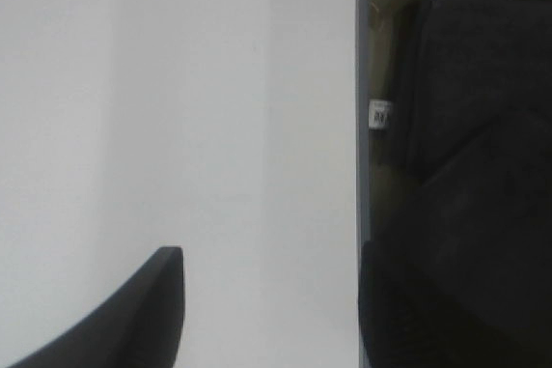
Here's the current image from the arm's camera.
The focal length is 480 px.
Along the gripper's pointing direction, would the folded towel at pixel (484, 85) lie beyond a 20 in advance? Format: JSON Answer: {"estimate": false}
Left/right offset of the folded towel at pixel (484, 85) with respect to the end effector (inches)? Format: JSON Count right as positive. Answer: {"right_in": 7.5}
